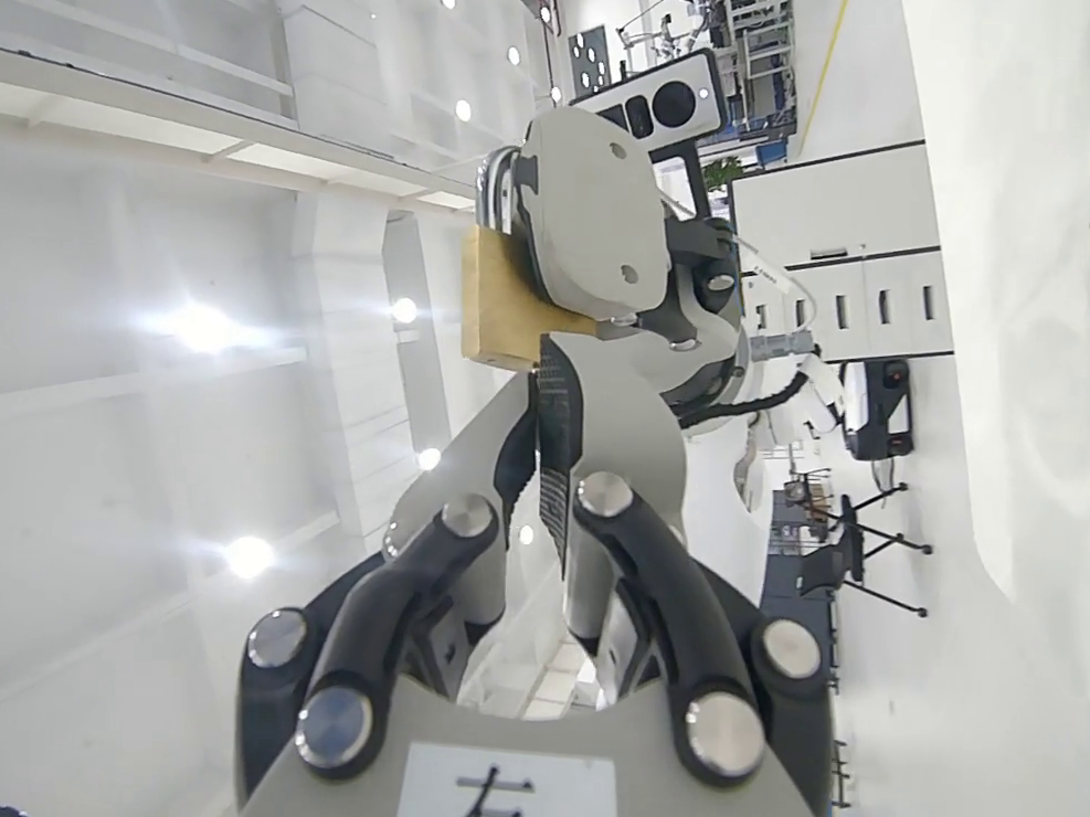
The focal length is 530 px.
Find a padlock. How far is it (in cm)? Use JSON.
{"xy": [496, 298], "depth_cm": 15.5}
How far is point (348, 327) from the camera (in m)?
4.062
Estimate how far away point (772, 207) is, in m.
1.834
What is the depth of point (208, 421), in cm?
321.2
